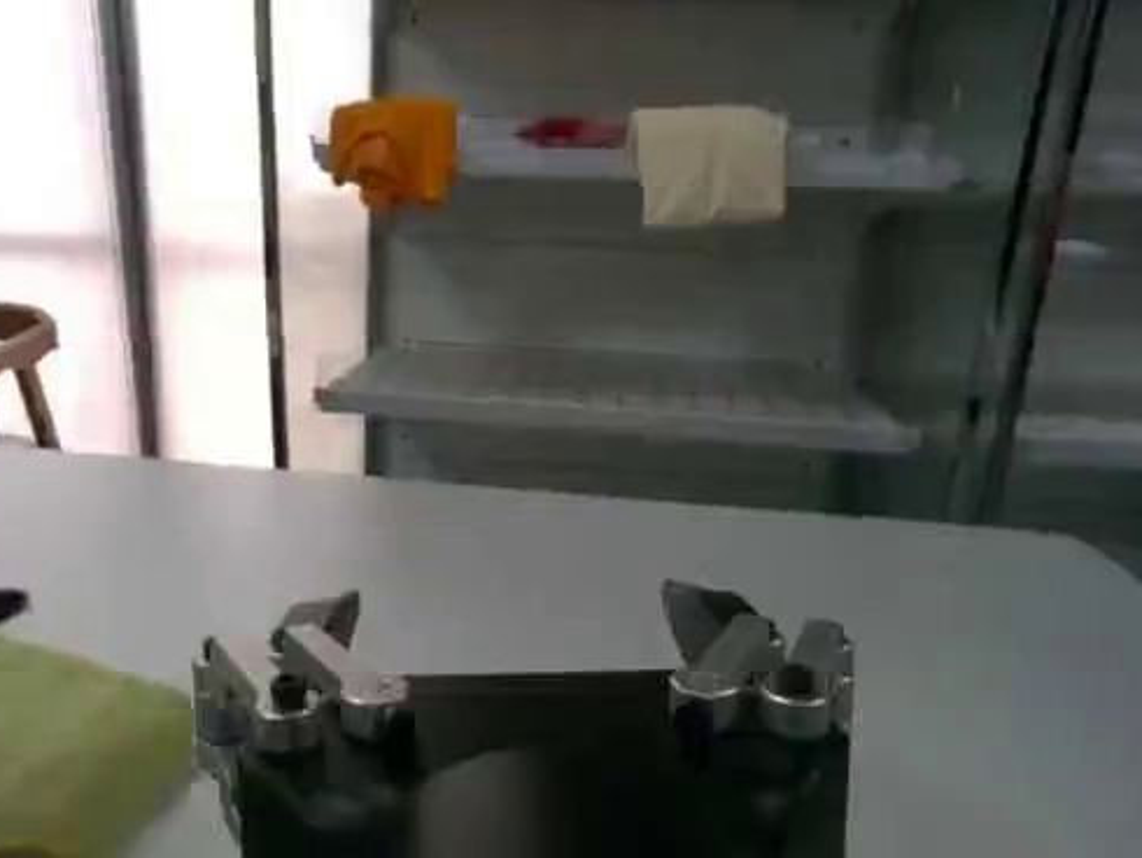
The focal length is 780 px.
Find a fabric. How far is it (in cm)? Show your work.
Pixel: (709, 150)
Edge pixels: (640, 168), (787, 162)
Apparent span = sqrt((787 - 640)**2 + (168 - 162)**2) = 147 px
Actual span ~ 19.3 cm
Depth = focal length * actual span / apparent span = 780 * 19.3 / 147 = 102.4 cm
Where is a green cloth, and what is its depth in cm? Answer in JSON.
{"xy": [19, 747], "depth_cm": 32.0}
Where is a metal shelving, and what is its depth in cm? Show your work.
Pixel: (492, 385)
Edge pixels: (345, 373), (886, 413)
Apparent span = sqrt((886 - 345)**2 + (413 - 373)**2) = 542 px
Actual span ~ 86.7 cm
Depth = focal length * actual span / apparent span = 780 * 86.7 / 542 = 124.8 cm
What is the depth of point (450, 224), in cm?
147.2
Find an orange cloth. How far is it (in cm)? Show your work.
Pixel: (392, 136)
Edge pixels: (332, 153), (455, 153)
Apparent span = 455 - 332 = 123 px
Actual span ~ 18.2 cm
Depth = focal length * actual span / apparent span = 780 * 18.2 / 123 = 115.4 cm
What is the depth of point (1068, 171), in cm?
89.0
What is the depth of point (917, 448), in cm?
109.7
